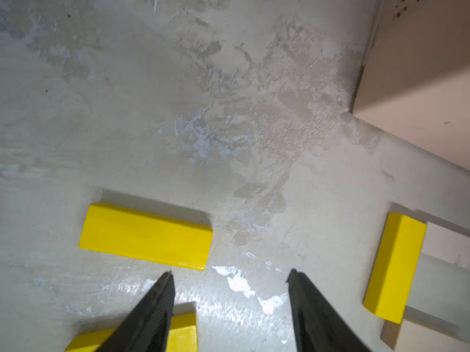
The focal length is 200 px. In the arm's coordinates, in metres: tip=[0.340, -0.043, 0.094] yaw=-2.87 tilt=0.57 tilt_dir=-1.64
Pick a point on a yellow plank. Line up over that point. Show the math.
Yellow plank: pixel (120, 231)
Going straight down, the gripper lands at: (220, 240)
Gap right in the image ≈ -0.073 m
Gap up in the image ≈ 0.013 m
Image right, in the arm's axes = (cos(yaw), sin(yaw)) = (cos(-2.87), sin(-2.87)) = (-0.963, -0.268)
Image up, in the arm's axes = (-sin(yaw), cos(yaw)) = (0.268, -0.963)
Move = gap right × image right + gap up × image up = -0.073 × (-0.963, -0.268) + 0.013 × (0.268, -0.963) = (0.074, 0.007) m
Goal = tip + move = (0.340, -0.043) + (0.074, 0.007) = (0.414, -0.036) m
Length of the move = √(0.074² + 0.007²) = 0.074 m
Lined up already (within 0.02 m)? 0.074 ≥ 0.02, so no
